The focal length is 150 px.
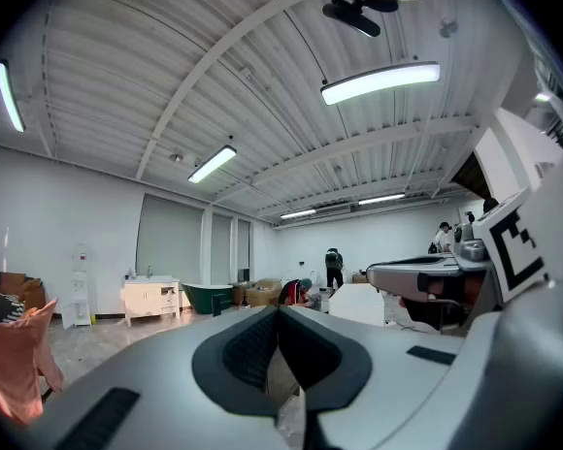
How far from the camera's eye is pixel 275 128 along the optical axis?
1.807 metres

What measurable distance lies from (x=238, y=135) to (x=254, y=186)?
1.303 meters

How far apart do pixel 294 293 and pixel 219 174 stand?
106.95 inches

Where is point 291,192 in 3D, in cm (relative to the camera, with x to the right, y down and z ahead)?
(26.7, -84.8, 378.8)

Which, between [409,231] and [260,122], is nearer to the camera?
[260,122]

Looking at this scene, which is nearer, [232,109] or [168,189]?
[232,109]

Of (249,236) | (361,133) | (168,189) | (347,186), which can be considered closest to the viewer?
(361,133)

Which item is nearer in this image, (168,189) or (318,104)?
(318,104)

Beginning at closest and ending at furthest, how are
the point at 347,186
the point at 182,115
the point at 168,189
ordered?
the point at 182,115, the point at 168,189, the point at 347,186

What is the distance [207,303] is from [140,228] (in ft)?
6.914

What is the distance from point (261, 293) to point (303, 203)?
2.636 metres

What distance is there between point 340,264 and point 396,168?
2.714 metres

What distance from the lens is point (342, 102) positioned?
1375 millimetres

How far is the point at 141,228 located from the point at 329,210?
5.147 m

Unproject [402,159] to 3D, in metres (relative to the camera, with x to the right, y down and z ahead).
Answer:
(2.273, -1.258, 2.227)

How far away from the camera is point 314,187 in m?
3.551

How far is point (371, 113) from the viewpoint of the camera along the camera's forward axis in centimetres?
147.1

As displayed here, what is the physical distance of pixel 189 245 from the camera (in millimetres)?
3253

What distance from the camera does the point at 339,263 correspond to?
3796 millimetres

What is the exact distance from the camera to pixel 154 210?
2.623 m

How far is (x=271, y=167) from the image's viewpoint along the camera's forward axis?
2.684m

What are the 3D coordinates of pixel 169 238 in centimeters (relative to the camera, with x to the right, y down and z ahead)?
(-254.9, 27.4, 283.9)

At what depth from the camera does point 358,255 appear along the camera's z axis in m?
4.384
